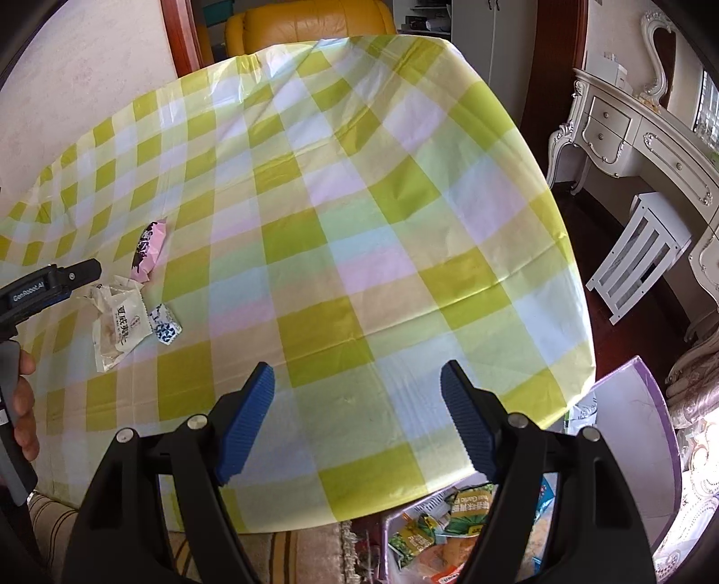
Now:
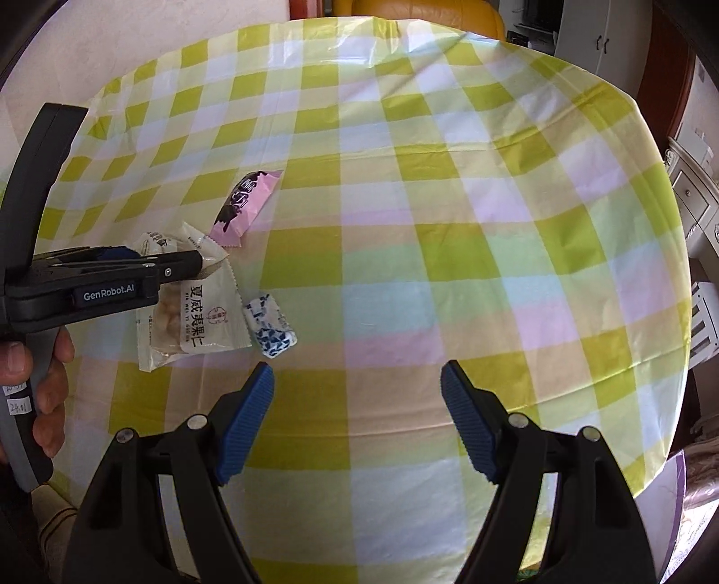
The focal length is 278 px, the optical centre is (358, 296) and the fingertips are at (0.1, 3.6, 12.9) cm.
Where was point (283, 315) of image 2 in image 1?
[169, 313]
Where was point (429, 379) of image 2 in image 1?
[265, 332]
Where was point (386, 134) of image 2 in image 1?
[249, 160]
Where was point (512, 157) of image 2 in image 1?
[349, 141]
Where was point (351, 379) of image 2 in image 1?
[213, 345]
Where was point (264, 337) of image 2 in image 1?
[158, 329]
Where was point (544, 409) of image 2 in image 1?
[374, 339]
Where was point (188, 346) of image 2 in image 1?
[119, 345]
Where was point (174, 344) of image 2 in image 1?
[114, 349]
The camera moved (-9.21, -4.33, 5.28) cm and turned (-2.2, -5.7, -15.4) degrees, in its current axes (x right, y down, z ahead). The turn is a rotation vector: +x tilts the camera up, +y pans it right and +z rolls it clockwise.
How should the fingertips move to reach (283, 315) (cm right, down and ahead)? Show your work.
Same point in image 1: (169, 313)
Lens distortion: too large to triangulate
Depth ≈ 15.2 cm
Right of the camera = (x - centre x) * depth / focal length = (283 - 358) * 15.2 / 278 = -4.1 cm
Down from the camera = (y - centre y) * depth / focal length = (315 - 296) * 15.2 / 278 = 1.0 cm
Offset = (right, down, depth) - fingertips = (-4.1, 1.0, 15.2) - (0.1, 3.6, 12.9) = (-4.2, -2.6, 2.3) cm
Would closing now pinch that exact spot? no
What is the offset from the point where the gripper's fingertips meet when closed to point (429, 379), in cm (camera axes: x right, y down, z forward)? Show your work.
Same point in image 1: (265, 332)
Lens distortion: too large to triangulate
Depth ≈ 14.6 cm
Right of the camera ≈ 4.0 cm
Down from the camera ≈ 4.6 cm
Offset = (right, down, depth) - fingertips = (4.0, 4.6, 14.6) - (0.1, 3.6, 12.9) = (3.9, 1.0, 1.7) cm
Would closing now pinch that exact spot? maybe
